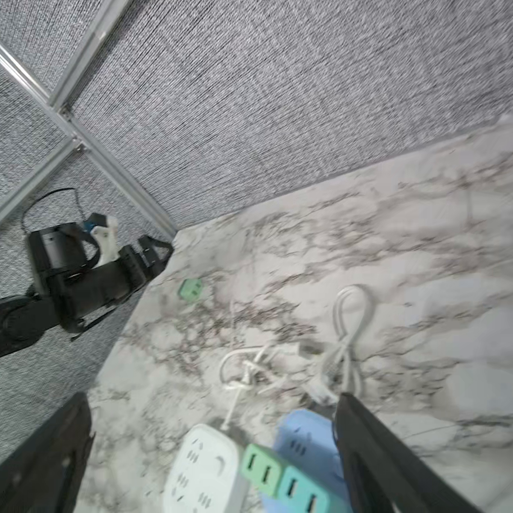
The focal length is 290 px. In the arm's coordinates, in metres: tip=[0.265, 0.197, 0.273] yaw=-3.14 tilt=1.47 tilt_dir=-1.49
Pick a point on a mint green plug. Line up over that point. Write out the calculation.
Mint green plug: pixel (262, 465)
Going straight down, the gripper lands: below the picture
Error right in the picture ≈ -0.098 m
Error up in the picture ≈ 0.063 m
Picture right, in the arm's axes = (cos(yaw), sin(yaw)) = (cos(-3.14), sin(-3.14)) = (-1.000, -0.002)
Picture up, in the arm's axes = (-sin(yaw), cos(yaw)) = (0.002, -1.000)
Move = error right · picture right + error up · picture up = -0.098 · (-1.000, -0.002) + 0.063 · (0.002, -1.000) = (0.098, -0.063) m
Goal = tip + move = (0.265, 0.197) + (0.098, -0.063) = (0.363, 0.134) m
Length of the move = √(0.098² + (-0.063)²) = 0.117 m
Lined up before the move (within 0.02 m)? 0.117 ≥ 0.02, so no
